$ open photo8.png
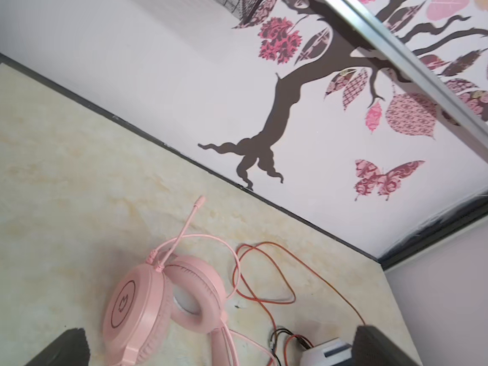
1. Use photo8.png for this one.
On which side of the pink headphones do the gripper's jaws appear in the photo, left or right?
Right
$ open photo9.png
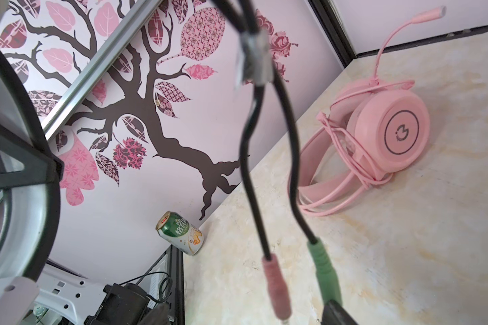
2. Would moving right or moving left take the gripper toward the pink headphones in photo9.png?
Right
